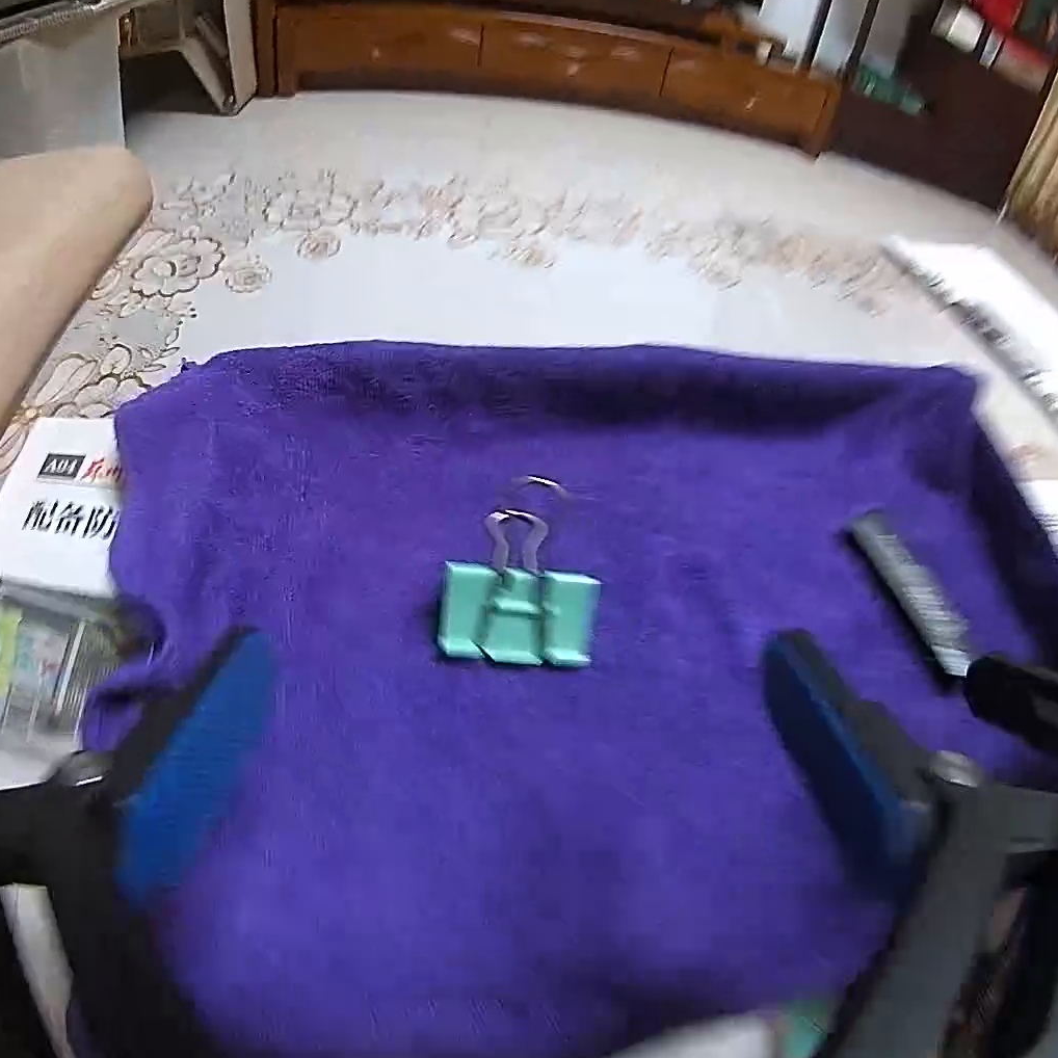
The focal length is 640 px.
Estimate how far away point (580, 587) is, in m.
0.177
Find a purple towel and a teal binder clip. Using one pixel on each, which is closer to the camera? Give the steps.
Purple towel: pixel (455, 864), depth ≈ 13.9 cm
Teal binder clip: pixel (513, 615), depth ≈ 17.6 cm
Comparison: 13.9 < 17.6
Answer: purple towel
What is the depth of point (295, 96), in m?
1.633
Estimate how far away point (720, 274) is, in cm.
35.4
